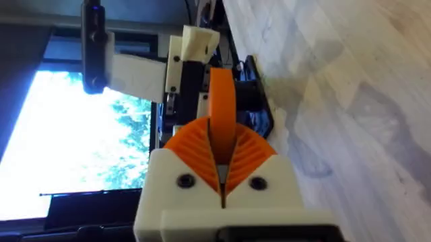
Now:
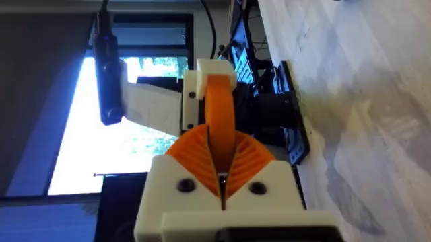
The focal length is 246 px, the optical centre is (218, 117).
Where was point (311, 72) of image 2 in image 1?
[275, 57]
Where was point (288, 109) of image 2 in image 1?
[255, 93]
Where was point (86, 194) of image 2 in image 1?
[29, 220]
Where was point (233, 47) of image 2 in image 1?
hidden
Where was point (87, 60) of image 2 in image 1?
[40, 72]
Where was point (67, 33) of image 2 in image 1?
[21, 43]
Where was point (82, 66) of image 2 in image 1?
[35, 76]
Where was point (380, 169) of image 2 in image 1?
[332, 115]
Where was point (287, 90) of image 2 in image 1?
[253, 78]
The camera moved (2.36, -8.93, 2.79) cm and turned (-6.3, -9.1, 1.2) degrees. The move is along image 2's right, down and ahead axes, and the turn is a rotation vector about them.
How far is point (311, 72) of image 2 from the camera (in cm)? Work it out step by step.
Match in image 1: (275, 57)
Lens distortion: small
Without the rotation = (275, 57) rotated by (6.3, 9.1, -1.2) degrees = (319, 22)
Shift in y = 22 - 72 = -50 px
Pixels from centre = 22 - 117 = -95 px
Depth = (focal length * move down - pixels from centre * move ahead) / shift = (246 * (-8.93) - (-95) * 2.79) / (-50) = (-2196.78 - (-265.05)) / (-50) = -1931.73 / (-50) = 38.6 cm
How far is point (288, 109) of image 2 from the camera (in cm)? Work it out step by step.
Match in image 1: (255, 93)
Lens distortion: small
Without the rotation = (255, 93) rotated by (6.3, 9.1, -1.2) degrees = (297, 63)
Shift in y = 63 - 109 = -46 px
Pixels from centre = 63 - 117 = -54 px
Depth = (focal length * move down - pixels from centre * move ahead) / shift = (246 * (-8.93) - (-54) * 2.79) / (-46) = (-2196.78 - (-150.66)) / (-46) = -2046.12 / (-46) = 44.5 cm
